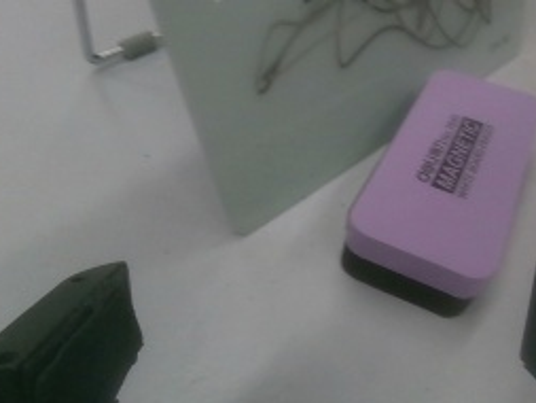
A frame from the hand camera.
The purple whiteboard eraser width?
=> about 5.0 centimeters
Judging from the image, how far is the scribble at (348, 24) from the purple whiteboard eraser at (433, 211)?
=> about 8.3 centimeters
